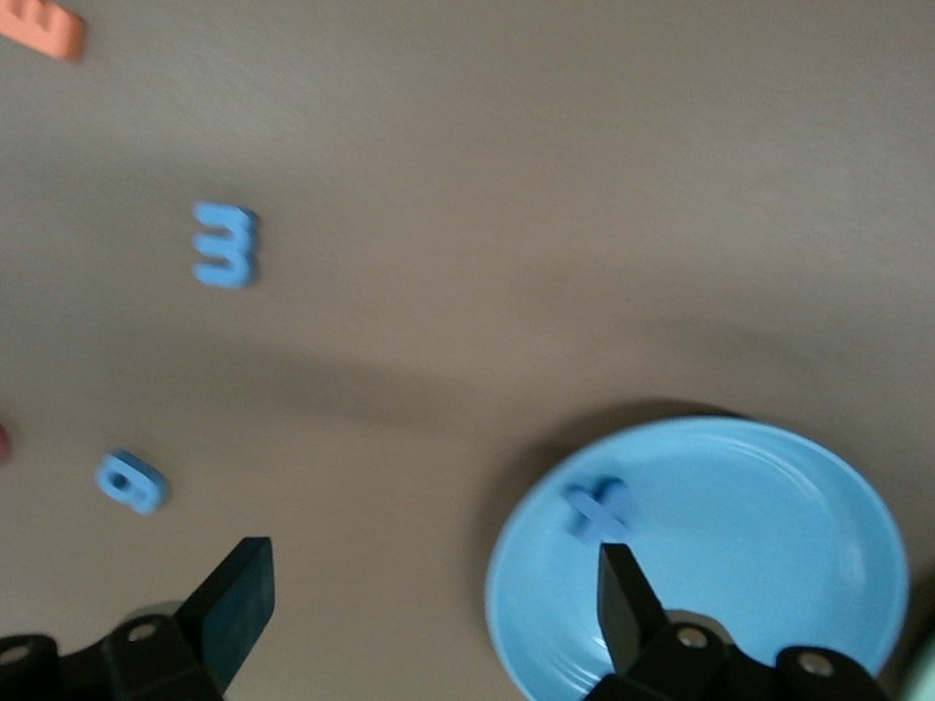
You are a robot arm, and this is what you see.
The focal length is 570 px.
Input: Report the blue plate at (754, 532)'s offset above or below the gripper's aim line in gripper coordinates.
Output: 3.8 centimetres down.
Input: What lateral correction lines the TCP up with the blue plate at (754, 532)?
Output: 15.4 centimetres right.
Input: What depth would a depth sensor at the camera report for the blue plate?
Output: 28.6 centimetres.
